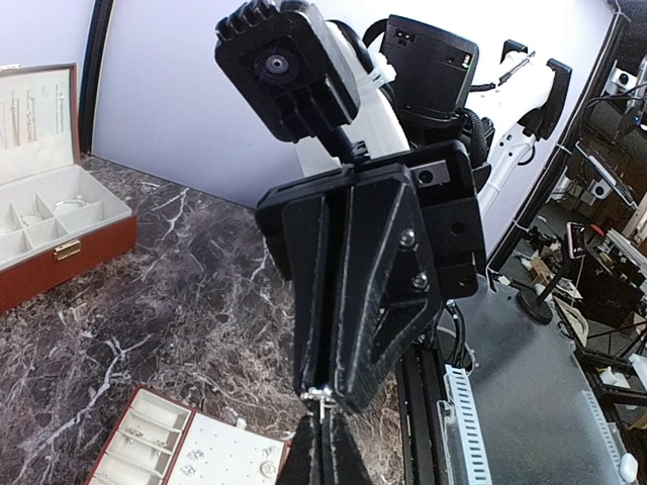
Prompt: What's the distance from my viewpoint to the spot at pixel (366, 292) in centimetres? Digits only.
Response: 10.1

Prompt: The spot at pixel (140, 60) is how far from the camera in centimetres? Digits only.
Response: 59.0

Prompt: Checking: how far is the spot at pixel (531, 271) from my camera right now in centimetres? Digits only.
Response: 315.8

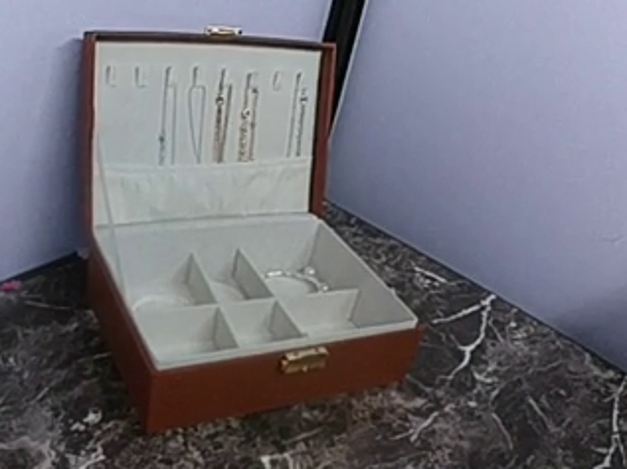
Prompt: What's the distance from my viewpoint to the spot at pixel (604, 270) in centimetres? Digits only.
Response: 73.0

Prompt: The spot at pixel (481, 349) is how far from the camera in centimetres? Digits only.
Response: 64.2

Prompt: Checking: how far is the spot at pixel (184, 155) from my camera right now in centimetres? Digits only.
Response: 59.3

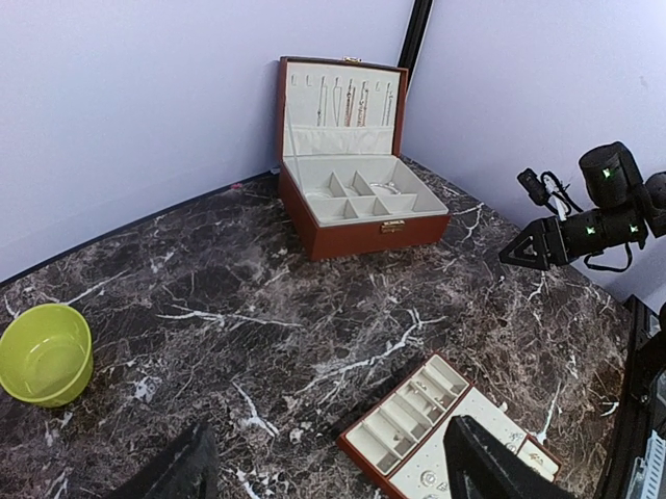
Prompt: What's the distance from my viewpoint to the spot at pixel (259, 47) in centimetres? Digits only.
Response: 48.5

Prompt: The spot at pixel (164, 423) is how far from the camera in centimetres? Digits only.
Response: 29.0

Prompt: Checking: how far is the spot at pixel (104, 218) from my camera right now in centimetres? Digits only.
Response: 46.1

